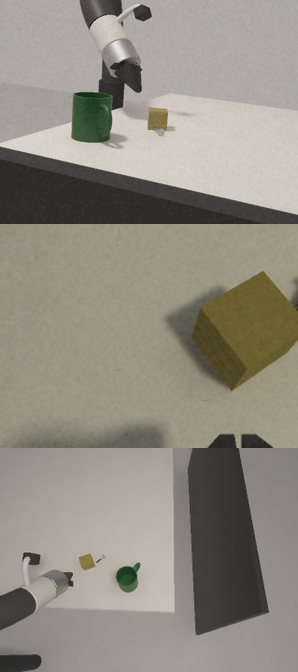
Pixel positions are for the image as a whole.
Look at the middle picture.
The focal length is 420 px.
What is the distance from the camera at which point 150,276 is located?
0.255 metres

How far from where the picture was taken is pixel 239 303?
0.673 feet

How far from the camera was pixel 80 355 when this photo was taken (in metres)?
0.234

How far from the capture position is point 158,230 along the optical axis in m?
0.269

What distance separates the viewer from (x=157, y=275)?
255 mm

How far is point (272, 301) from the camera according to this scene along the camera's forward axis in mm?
206
